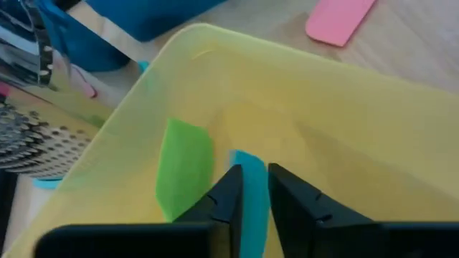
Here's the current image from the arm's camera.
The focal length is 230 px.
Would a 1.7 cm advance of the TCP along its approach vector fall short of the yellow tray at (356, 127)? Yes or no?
yes

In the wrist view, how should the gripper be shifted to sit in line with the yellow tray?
right by 6.6 cm; up by 0.9 cm

